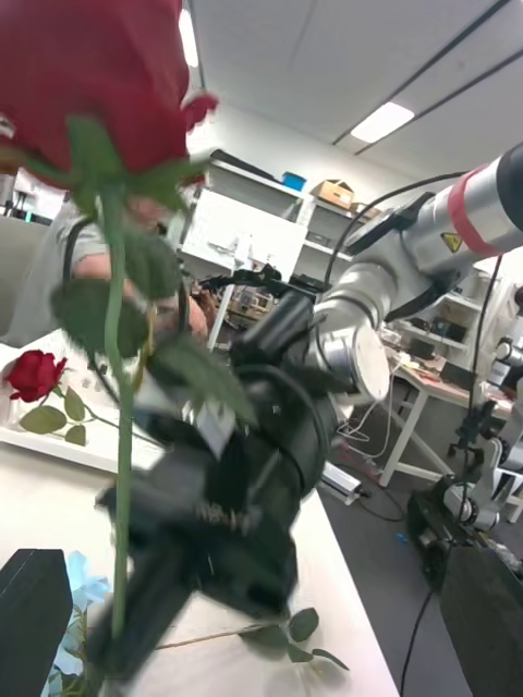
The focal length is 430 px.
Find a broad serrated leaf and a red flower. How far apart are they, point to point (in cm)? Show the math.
Broad serrated leaf: at (40, 419), depth ~ 64.6 cm
Red flower: at (33, 376), depth ~ 65.5 cm
Offset across the image ~ 6.8 cm
Depth offset = 65.5 - 64.6 = 0.9 cm
Distance = sqrt(offset across the image**2 + depth offset**2) = sqrt(6.8**2 + 0.9**2) = 6.9 cm
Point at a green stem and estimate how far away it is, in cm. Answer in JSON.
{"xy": [120, 579], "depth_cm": 19.2}
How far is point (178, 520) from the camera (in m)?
0.217
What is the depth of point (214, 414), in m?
0.235
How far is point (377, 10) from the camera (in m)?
2.788
